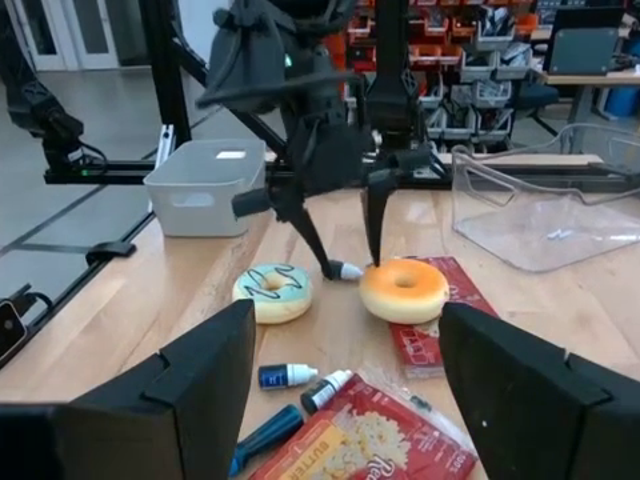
If you crop this photo a little at a time from the top edge, which of the donut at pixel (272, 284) or the small bottle at pixel (284, 375) gets cut off first? Answer: the donut
Which direction in the camera image, left or right, would you advise sending the gripper so it ends up farther from the donut? Answer: right
